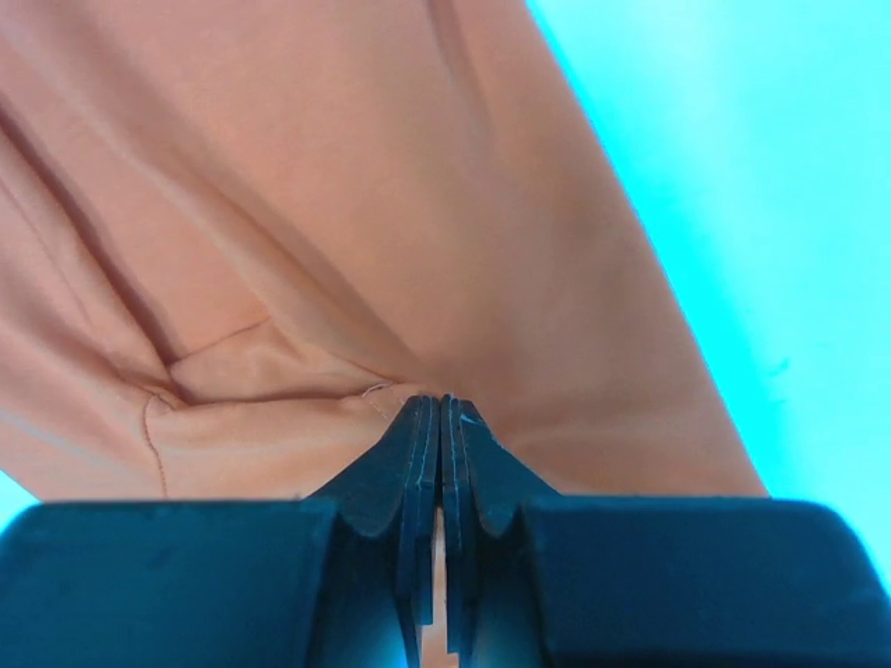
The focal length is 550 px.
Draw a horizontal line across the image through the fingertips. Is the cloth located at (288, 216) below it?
no

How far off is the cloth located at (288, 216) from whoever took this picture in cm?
15.1 cm

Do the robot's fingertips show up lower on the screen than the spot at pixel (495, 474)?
no

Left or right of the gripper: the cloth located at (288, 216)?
left

